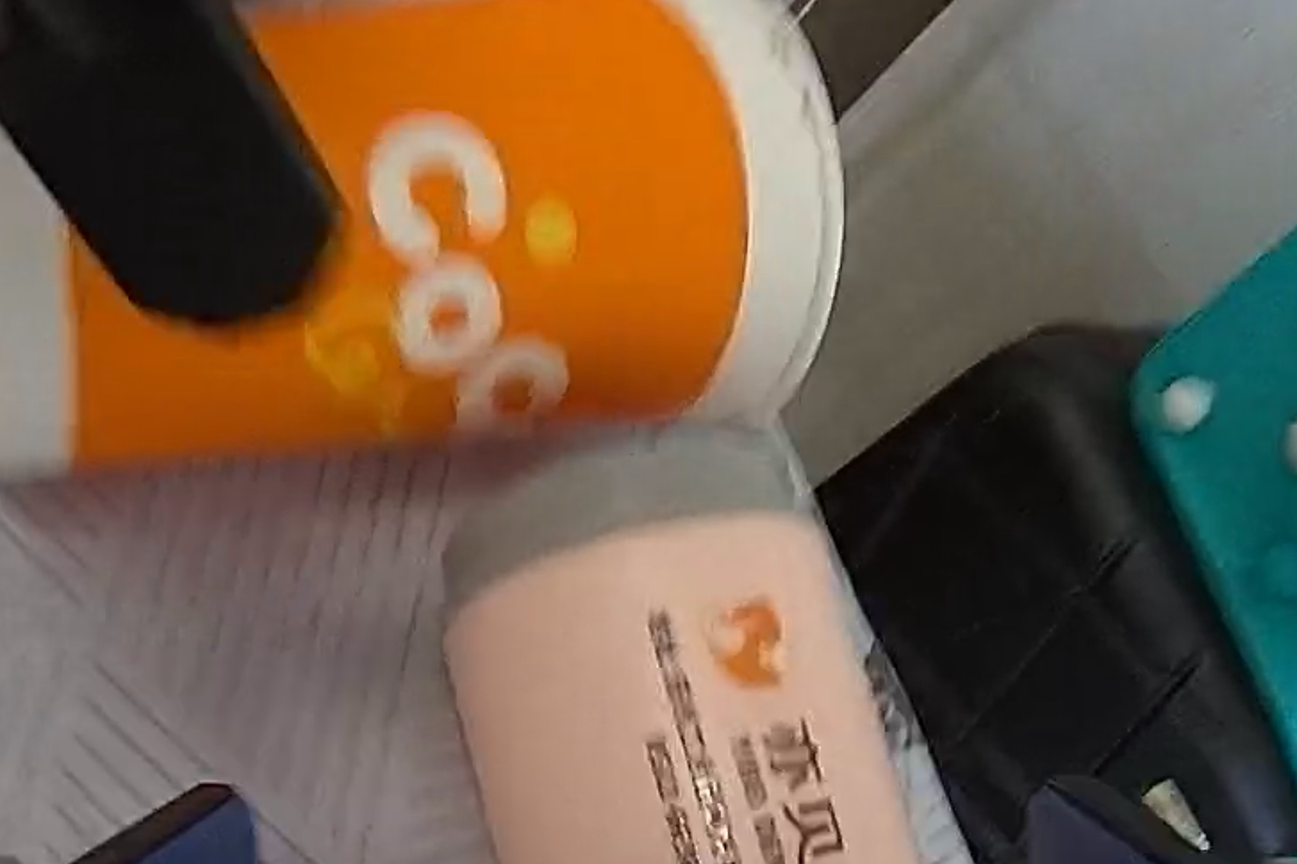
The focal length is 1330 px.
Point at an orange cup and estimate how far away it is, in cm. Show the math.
Position in the image: (593, 191)
Edges: (367, 0), (403, 440)
Size in the image = sqrt((403 - 367)^2 + (440 - 0)^2) = 441 px
Actual size: about 6.8 cm
Distance from the camera = focal length * actual size / size in the image = 1330 * 6.8 / 441 = 20.5 cm
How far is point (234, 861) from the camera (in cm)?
12.2
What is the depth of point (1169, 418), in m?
0.646
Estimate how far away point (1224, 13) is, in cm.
74.8
